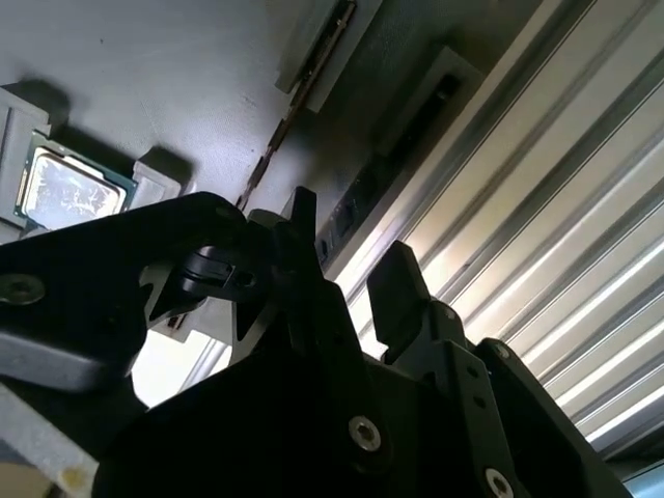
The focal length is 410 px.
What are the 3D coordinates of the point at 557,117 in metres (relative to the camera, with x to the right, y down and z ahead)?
(0.084, -0.049, 0.151)

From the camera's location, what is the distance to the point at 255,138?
0.488 feet

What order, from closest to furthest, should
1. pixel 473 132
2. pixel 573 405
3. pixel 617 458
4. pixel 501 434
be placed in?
pixel 501 434 < pixel 473 132 < pixel 573 405 < pixel 617 458

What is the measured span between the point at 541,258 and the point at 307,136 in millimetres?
116

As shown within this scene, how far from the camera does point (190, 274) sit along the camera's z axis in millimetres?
97

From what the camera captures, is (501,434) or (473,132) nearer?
(501,434)

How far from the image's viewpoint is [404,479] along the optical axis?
63 mm

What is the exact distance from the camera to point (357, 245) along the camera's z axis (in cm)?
17.8

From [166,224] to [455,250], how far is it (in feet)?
0.41

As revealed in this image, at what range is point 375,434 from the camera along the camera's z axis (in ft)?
0.21

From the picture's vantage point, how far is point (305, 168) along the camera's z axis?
0.15m

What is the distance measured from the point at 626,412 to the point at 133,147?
286 mm

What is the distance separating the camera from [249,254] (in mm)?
102

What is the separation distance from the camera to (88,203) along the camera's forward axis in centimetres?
15.0

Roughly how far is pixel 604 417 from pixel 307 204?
0.22 metres

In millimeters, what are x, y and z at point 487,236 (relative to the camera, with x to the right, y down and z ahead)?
(67, -5, 176)

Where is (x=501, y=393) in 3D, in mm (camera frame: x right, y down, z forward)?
(41, 35, 98)

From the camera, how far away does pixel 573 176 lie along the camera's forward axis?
0.16 metres

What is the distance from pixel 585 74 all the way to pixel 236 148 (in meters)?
0.13

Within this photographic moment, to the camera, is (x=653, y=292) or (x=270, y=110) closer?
(x=270, y=110)

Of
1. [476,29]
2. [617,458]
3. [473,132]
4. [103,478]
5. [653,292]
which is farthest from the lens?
[617,458]

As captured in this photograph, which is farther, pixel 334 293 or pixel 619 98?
pixel 619 98
